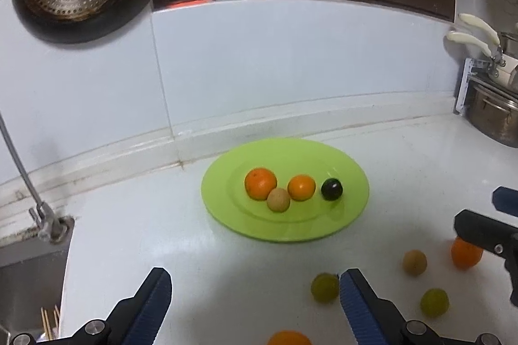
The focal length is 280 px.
Printing this photo line by line beginning at the top, would the orange fruit at (259, 181) start printing later than the yellow-green round fruit at (435, 302)? No
Taking x as the pixel column, increasing rightward, which object would argmax over x return: the yellow-green round fruit at (435, 302) or the orange fruit at (259, 181)? The yellow-green round fruit
A vertical line sweeps across the photo from left to right. Which does it reach last, the yellow-green round fruit at (435, 302) or the orange fruit at (259, 181)? The yellow-green round fruit
